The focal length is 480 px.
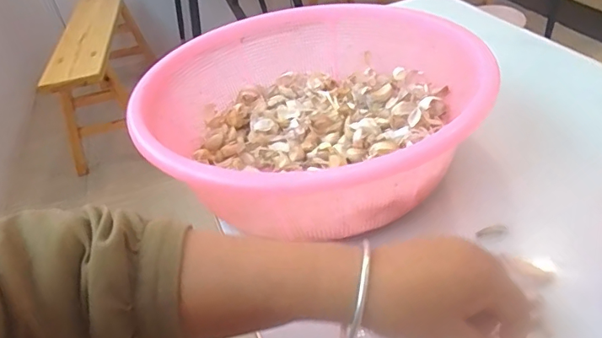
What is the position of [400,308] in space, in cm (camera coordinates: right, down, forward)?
(6.2, 8.7, 30.2)

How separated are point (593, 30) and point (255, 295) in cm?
250.1

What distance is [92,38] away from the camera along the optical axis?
5.829 feet

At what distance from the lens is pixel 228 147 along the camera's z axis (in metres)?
0.604

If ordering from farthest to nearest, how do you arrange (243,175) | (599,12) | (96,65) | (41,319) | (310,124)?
(599,12) > (96,65) > (310,124) > (243,175) > (41,319)

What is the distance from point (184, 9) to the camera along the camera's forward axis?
222.3 cm

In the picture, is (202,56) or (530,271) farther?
(202,56)

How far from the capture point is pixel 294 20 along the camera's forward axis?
677mm

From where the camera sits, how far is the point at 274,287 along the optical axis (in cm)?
29.3

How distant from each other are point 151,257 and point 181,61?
0.364 m

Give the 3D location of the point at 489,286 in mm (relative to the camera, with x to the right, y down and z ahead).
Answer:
(118, 74, 302)

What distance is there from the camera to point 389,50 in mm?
649

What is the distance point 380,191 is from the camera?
0.425 meters

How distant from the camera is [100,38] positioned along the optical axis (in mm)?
1760

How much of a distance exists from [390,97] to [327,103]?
0.272ft

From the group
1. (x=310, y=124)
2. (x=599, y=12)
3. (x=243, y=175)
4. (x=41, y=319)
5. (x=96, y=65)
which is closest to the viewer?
(x=41, y=319)

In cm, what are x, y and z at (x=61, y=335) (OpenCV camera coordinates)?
(-14.4, 10.0, 29.9)

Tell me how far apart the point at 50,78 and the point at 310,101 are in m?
1.363

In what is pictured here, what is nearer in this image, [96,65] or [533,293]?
[533,293]

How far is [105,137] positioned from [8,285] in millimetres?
1679

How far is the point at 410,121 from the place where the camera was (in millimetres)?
542

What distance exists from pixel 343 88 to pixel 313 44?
0.087 meters
